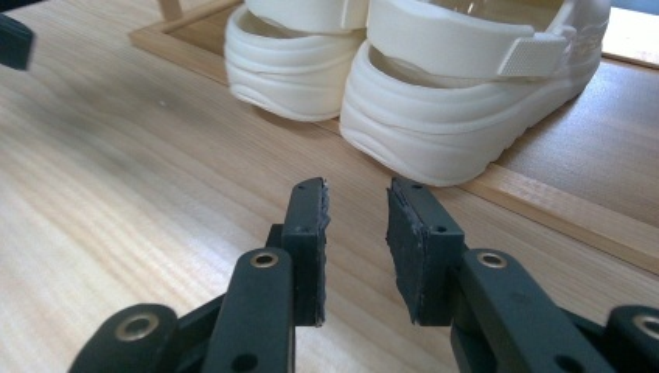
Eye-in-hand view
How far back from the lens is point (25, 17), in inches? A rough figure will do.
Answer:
13 in
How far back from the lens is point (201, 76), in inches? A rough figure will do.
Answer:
11 in
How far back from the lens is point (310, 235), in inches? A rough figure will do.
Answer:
3 in
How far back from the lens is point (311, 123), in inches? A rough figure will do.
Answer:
9 in
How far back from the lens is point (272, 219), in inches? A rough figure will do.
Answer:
7 in
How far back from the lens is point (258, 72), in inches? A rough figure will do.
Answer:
7 in
